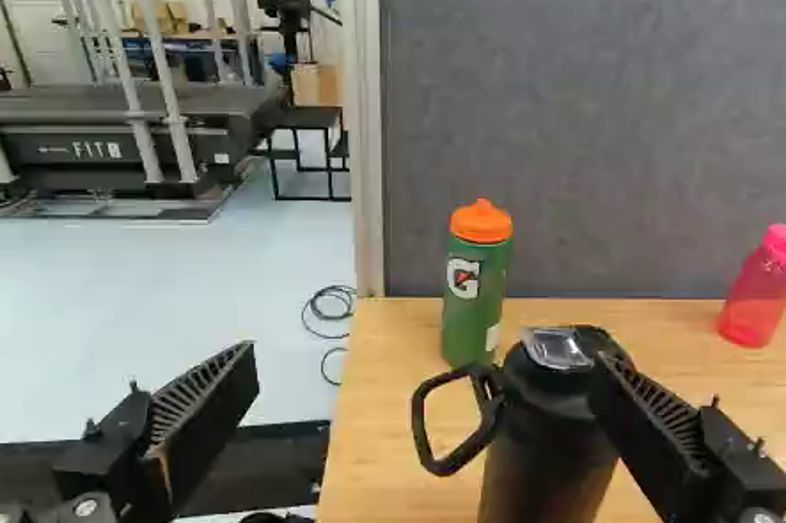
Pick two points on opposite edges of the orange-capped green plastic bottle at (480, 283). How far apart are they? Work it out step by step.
True span ≈ 6.9 cm
Opposite edges: (445, 281), (505, 286)
Span in pixels = √((505 − 445)² + (286 − 281)²) = 60 px
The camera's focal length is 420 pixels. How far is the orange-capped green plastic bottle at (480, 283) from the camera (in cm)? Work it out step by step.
Depth = focal length × true span / span in pixels = 420 × 6.9 / 60 = 48.3 cm
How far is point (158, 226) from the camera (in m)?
2.411
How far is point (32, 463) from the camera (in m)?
1.124
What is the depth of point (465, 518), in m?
0.380
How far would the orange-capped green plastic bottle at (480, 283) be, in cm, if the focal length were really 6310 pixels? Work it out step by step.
Depth = focal length × true span / span in pixels = 6310 × 6.9 / 60 = 725.6 cm
